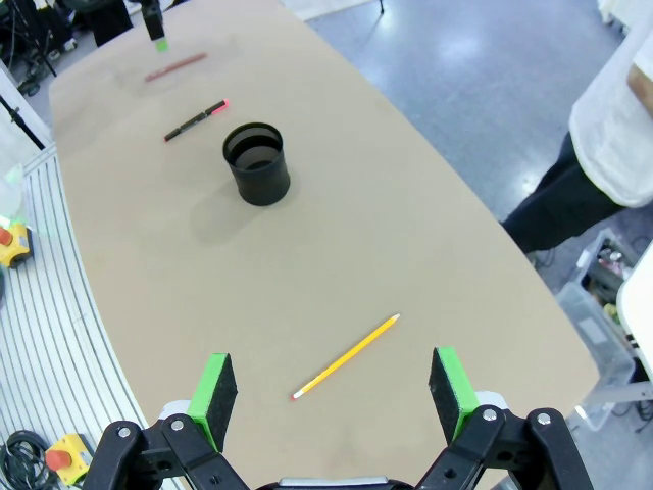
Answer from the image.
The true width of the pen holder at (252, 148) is 0.07 meters.
